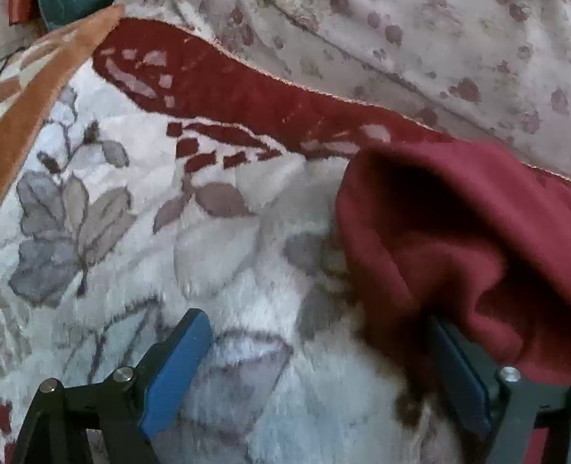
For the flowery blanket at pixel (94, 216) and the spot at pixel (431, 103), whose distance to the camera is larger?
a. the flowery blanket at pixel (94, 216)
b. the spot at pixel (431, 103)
b
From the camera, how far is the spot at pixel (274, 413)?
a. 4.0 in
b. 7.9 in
a
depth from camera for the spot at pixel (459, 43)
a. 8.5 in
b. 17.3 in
a
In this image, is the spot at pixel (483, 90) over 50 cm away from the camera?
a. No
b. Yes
a
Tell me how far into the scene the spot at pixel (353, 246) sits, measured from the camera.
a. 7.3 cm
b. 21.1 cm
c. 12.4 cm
c
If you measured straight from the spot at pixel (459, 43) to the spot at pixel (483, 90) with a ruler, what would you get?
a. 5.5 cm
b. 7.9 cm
a
